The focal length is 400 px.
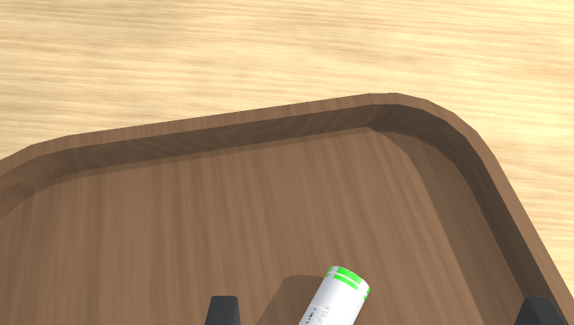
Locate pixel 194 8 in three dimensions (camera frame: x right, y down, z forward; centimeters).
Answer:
(-6.0, -10.1, 26.9)

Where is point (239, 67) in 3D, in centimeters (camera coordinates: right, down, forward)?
(-2.8, -5.7, 24.3)

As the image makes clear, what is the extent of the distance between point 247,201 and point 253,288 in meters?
0.04

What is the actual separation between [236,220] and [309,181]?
0.04 metres

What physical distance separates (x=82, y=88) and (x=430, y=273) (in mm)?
206

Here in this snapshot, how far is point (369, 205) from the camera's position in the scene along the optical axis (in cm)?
19.3

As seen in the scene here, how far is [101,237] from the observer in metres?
0.18

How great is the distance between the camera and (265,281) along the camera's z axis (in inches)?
6.83

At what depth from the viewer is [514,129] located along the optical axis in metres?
0.22

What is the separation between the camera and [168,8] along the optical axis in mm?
268

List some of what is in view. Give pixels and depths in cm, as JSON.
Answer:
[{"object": "battery", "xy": [327, 318], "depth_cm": 14.9}]

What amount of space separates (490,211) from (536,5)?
18.8 centimetres

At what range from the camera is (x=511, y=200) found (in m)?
0.17

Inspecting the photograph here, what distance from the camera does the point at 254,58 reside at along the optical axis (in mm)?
247

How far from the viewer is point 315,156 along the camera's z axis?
207 mm
